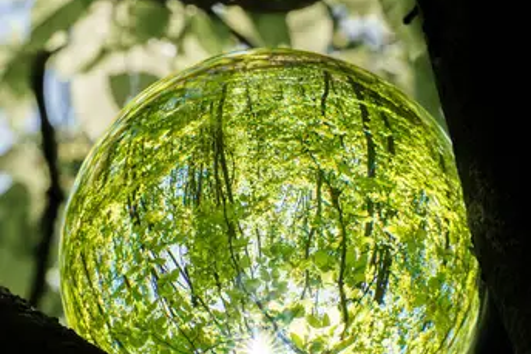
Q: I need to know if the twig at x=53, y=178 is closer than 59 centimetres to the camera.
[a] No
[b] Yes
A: b
